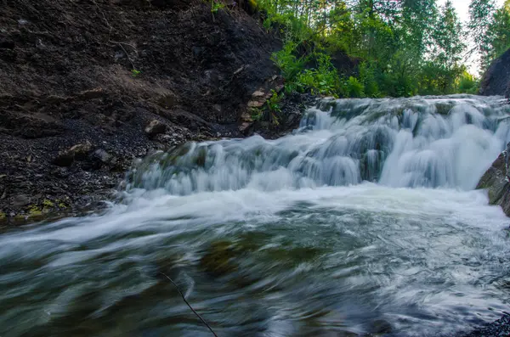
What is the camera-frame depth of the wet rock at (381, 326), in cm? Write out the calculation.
Edge pixels: (369, 329), (391, 329)
True span across the view ≈ 9.9 cm
Apparent span = 391 - 369 = 22 px
Focal length ≈ 320 px
Distance = focal length × true span / apparent span = 320 × 9.9 / 22 = 144.0 cm
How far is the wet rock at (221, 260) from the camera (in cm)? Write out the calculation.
Edge pixels: (199, 265), (236, 265)
True span across the view ≈ 29.0 cm
Apparent span = 236 - 199 = 37 px
Distance = focal length × true span / apparent span = 320 × 29.0 / 37 = 250.8 cm
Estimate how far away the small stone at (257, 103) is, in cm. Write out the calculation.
Edge pixels: (247, 103), (264, 103)
True span across the view ≈ 38.5 cm
Apparent span = 264 - 247 = 17 px
Distance = focal length × true span / apparent span = 320 × 38.5 / 17 = 724.7 cm
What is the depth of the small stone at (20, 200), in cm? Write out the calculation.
Edge pixels: (12, 200), (30, 200)
True span across the view ≈ 21.8 cm
Apparent span = 30 - 12 = 18 px
Distance = focal length × true span / apparent span = 320 × 21.8 / 18 = 387.6 cm
